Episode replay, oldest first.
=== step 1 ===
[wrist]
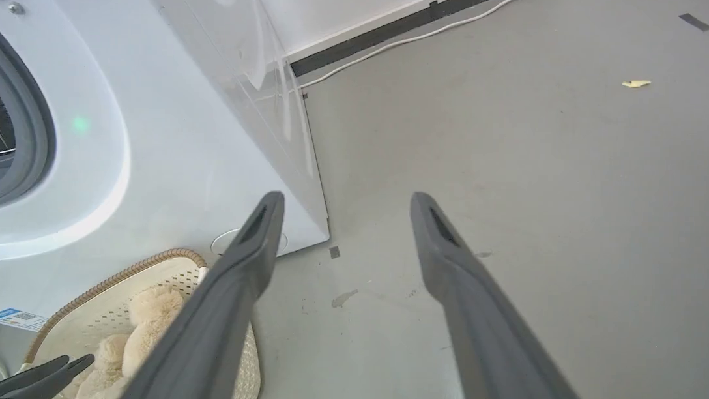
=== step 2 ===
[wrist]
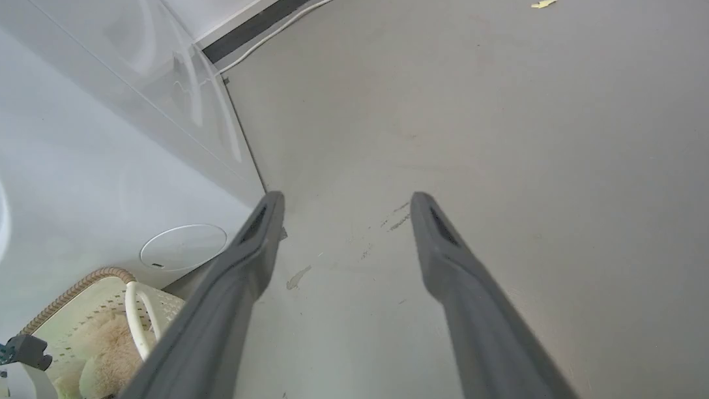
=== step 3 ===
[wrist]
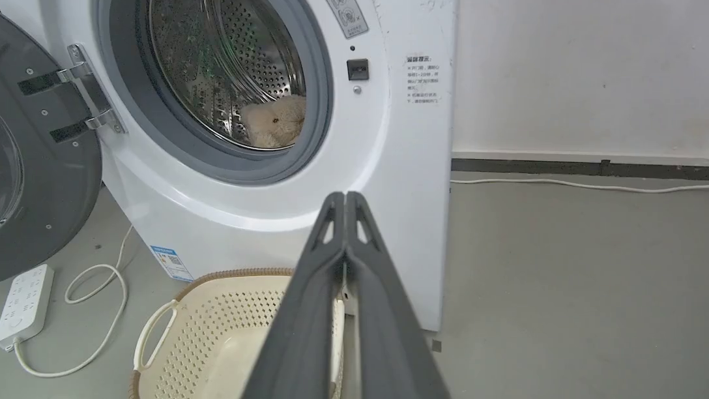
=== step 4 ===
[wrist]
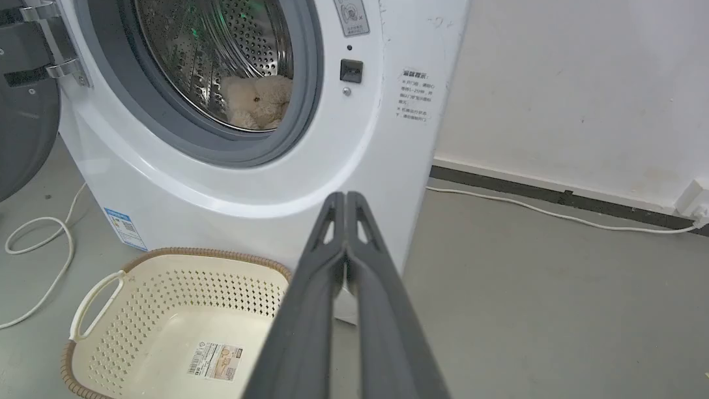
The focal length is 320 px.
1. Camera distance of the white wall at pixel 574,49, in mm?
approx. 689 millimetres
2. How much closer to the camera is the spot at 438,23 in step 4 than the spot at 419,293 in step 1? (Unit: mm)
228 millimetres
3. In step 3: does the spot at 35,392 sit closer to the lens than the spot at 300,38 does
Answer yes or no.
no
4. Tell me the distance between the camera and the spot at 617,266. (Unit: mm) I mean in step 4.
approx. 765 millimetres
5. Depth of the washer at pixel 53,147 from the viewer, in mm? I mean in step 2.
approx. 250 millimetres
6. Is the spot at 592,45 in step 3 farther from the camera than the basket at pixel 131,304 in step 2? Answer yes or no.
yes
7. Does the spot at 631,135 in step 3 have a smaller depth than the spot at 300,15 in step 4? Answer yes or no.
no
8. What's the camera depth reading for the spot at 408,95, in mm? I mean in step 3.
approx. 317 millimetres
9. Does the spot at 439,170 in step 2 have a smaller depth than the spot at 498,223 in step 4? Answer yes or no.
yes
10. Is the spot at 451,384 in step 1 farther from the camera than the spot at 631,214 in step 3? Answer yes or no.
no
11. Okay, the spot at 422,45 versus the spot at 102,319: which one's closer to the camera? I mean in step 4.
the spot at 422,45
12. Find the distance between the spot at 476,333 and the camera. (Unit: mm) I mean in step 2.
approx. 69 millimetres
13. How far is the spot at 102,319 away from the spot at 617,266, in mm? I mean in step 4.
approx. 1038 millimetres
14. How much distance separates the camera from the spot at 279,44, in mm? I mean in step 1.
approx. 747 millimetres
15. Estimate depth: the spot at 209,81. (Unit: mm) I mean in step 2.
approx. 631 millimetres
